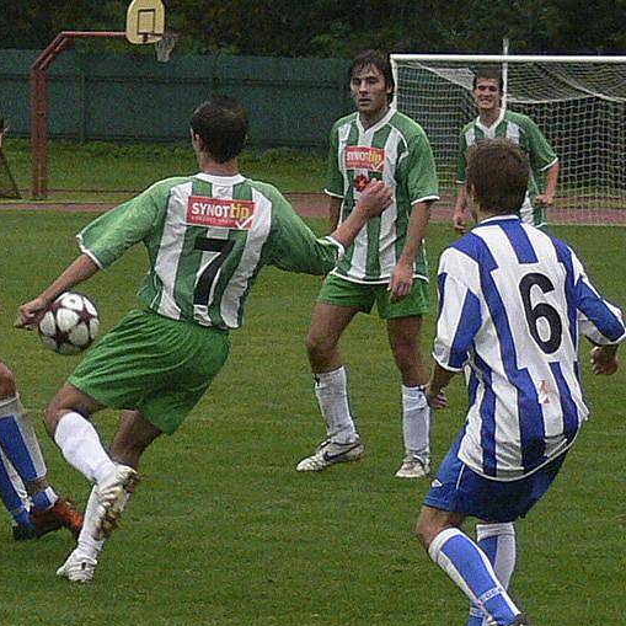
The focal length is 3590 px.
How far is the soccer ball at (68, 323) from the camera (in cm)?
1343.7
